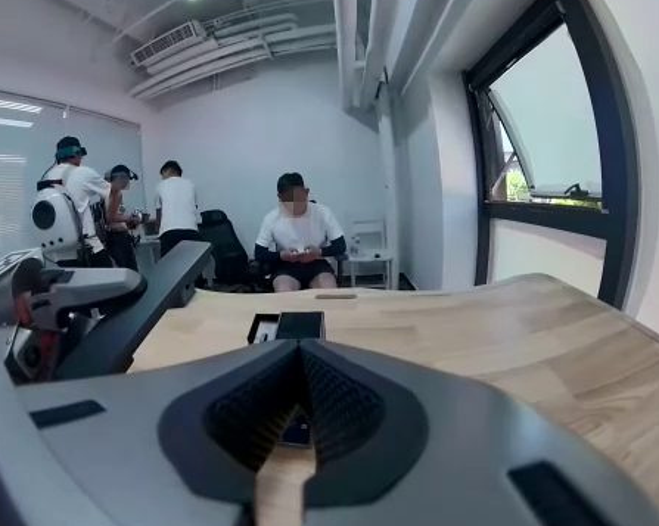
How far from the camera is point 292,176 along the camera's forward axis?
1.26 meters

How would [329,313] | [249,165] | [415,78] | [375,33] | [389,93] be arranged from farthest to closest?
[249,165] > [389,93] > [415,78] > [375,33] > [329,313]

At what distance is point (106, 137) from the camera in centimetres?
163.1

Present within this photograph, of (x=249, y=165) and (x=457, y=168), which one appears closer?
(x=457, y=168)

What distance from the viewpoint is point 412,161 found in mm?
1800

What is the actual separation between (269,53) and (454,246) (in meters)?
2.54

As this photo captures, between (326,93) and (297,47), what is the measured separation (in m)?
0.59

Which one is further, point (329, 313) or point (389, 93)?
point (389, 93)

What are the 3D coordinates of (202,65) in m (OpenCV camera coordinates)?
(-1.406, -2.233, 1.689)

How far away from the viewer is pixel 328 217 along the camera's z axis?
4.879 feet

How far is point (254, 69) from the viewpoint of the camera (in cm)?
199.6

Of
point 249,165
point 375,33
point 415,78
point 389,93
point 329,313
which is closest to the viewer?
point 329,313

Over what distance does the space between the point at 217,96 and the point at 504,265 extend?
3.37m

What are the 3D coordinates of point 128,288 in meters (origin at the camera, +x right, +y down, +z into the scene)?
(-0.166, 0.027, 0.145)

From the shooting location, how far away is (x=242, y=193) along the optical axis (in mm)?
2433

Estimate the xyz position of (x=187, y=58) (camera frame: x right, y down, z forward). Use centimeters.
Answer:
(-152.5, -224.4, 153.6)

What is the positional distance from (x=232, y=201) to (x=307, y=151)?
3.588 ft

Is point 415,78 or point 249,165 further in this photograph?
point 249,165

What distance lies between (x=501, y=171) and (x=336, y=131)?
1674mm

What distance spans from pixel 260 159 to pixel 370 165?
1.26m

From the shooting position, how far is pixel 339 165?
89.61 inches

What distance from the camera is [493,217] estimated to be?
3.917 feet

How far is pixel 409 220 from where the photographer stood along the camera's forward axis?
7.127 ft
